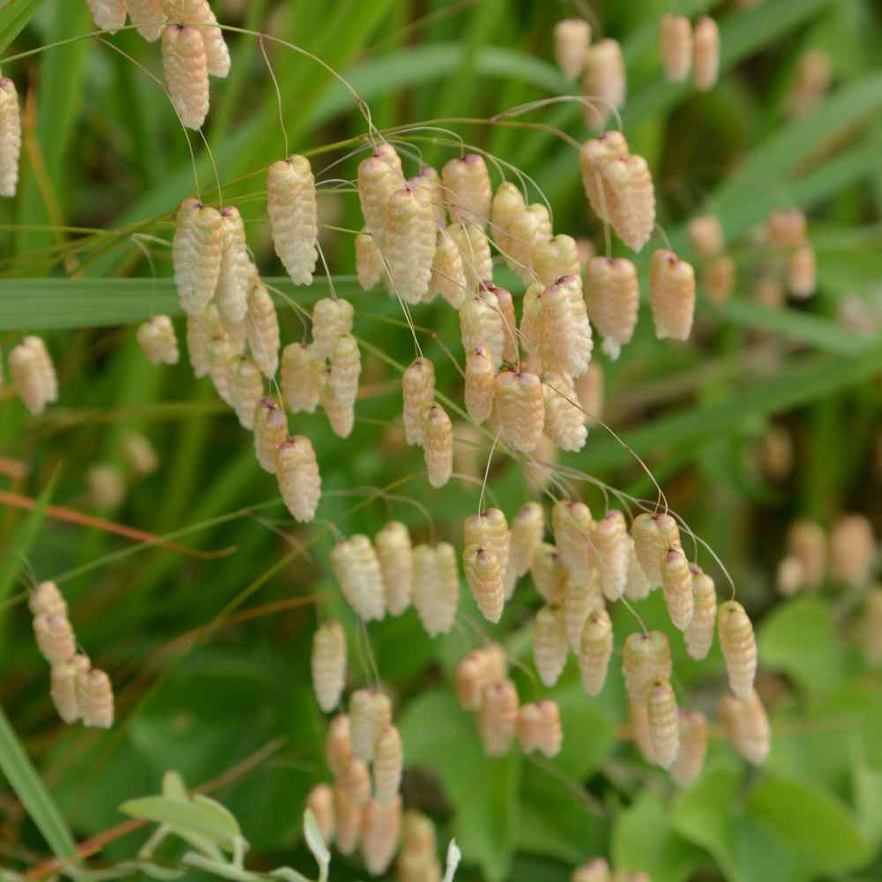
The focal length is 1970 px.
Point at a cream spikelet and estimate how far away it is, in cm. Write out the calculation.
Pixel: (294, 216)
Endpoints: (287, 158), (301, 284)
Size in the image = √((301 − 287)² + (284 − 158)²) = 127 px
Physical size ≈ 1.5 cm
Depth = focal length × physical size ÷ size in the image = 1970 × 1.5 ÷ 127 = 23.3 cm
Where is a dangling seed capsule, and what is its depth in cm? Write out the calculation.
Pixel: (186, 73)
Endpoints: (178, 25), (195, 128)
Size in the image = √((195 − 178)² + (128 − 25)²) = 104 px
Physical size ≈ 1.2 cm
Depth = focal length × physical size ÷ size in the image = 1970 × 1.2 ÷ 104 = 22.7 cm
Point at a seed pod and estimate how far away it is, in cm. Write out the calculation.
Pixel: (409, 243)
Endpoints: (407, 187), (410, 302)
Size in the image = √((410 − 407)² + (302 − 187)²) = 115 px
Physical size ≈ 1.3 cm
Depth = focal length × physical size ÷ size in the image = 1970 × 1.3 ÷ 115 = 22.3 cm
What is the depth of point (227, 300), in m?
0.23
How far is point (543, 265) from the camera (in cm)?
24.8
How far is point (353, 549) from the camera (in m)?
0.27
